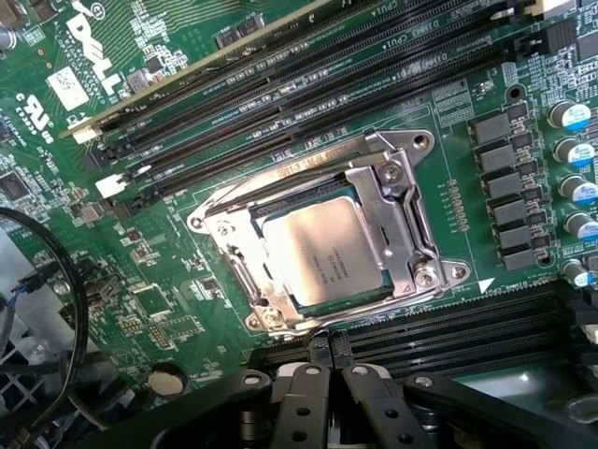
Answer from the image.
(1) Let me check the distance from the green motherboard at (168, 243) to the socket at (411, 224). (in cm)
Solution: about 10.4 cm
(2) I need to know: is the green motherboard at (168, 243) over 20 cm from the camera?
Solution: no
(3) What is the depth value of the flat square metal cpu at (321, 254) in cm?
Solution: about 14.5 cm
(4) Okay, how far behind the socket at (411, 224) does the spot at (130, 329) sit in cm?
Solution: about 5.5 cm
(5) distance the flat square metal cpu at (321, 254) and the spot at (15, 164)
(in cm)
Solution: about 13.7 cm
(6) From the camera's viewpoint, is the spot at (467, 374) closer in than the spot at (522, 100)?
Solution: no
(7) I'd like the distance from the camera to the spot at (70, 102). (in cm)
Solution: about 14.1 cm
